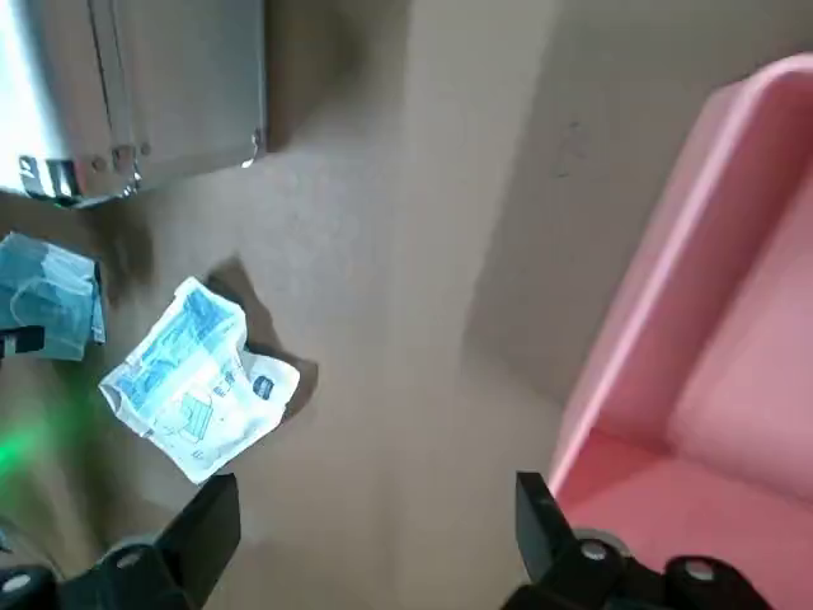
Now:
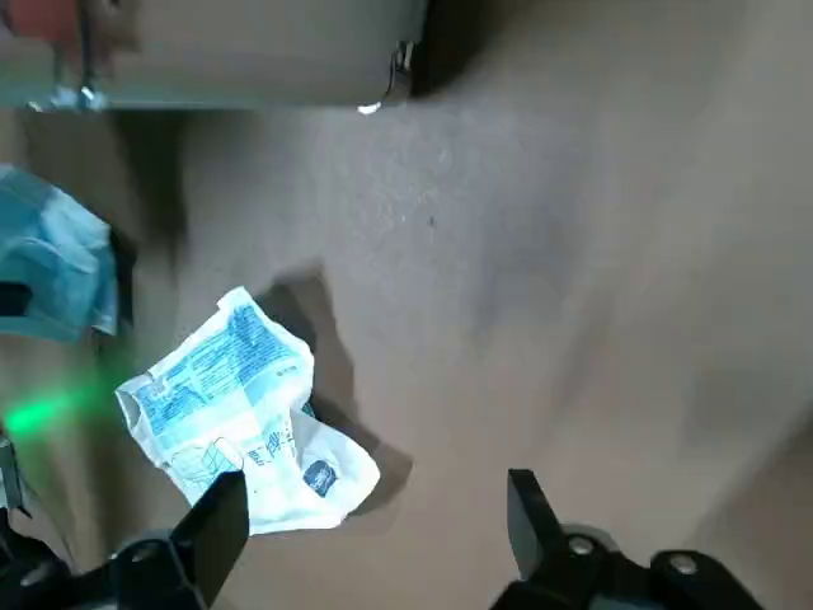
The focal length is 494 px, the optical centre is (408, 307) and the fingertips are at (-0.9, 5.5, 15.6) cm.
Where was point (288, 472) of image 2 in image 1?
[243, 392]
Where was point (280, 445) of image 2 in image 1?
[233, 376]
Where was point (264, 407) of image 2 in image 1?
[219, 353]
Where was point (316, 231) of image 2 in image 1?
[230, 235]
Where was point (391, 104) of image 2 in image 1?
[259, 157]
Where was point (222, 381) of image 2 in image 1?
[186, 346]
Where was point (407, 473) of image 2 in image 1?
[316, 372]
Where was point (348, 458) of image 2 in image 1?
[278, 370]
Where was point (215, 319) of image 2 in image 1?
[173, 305]
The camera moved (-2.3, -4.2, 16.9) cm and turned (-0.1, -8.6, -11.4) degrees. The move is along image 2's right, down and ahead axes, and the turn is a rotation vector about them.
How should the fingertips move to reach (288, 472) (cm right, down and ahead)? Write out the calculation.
In image 1: (243, 392)
Lens distortion: small
Corrected for the turn = (243, 392) rotated by (0.1, 8.6, 11.4) degrees = (309, 362)
Shift in y = 362 − 472 = -110 px
Pixels from centre = 362 − 307 = 55 px
Depth = (focal length × move down − pixels from centre × move ahead) / shift = (494 × (-4.2) − 55 × 16.9) / (-110) = (-2074.8 − 929.5) / (-110) = -3004.3 / (-110) = 27.3 cm
Right of the camera = (x − centre x) × depth / focal length = (288 − 408) × 27.3 / 494 = -6.6 cm
Down from the camera = (y − centre y) × depth / focal length = (472 − 307) × 27.3 / 494 = 9.1 cm
Offset = (right, down, depth) − fingertips = (-6.6, 9.1, 27.3) − (-0.9, 5.5, 15.6) = (-5.7, 3.6, 11.7) cm
Between the fingers? no
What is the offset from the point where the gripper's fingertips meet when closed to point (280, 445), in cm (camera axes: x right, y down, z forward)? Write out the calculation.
In image 1: (233, 376)
Lens distortion: small
Corrected for the turn = (233, 376) rotated by (0.1, 8.6, 11.4) degrees = (303, 345)
Shift in y = 345 − 445 = -100 px
Pixels from centre = 345 − 307 = 38 px
Depth = (focal length × move down − pixels from centre × move ahead) / shift = (494 × (-4.2) − 38 × 16.9) / (-100) = (-2074.8 − 642.2) / (-100) = -2717 / (-100) = 27.2 cm
Right of the camera = (x − centre x) × depth / focal length = (280 − 408) × 27.2 / 494 = -7.0 cm
Down from the camera = (y − centre y) × depth / focal length = (445 − 307) × 27.2 / 494 = 7.6 cm
Offset = (right, down, depth) − fingertips = (-7.0, 7.6, 27.2) − (-0.9, 5.5, 15.6) = (-6.1, 2.1, 11.6) cm
Between the fingers? no
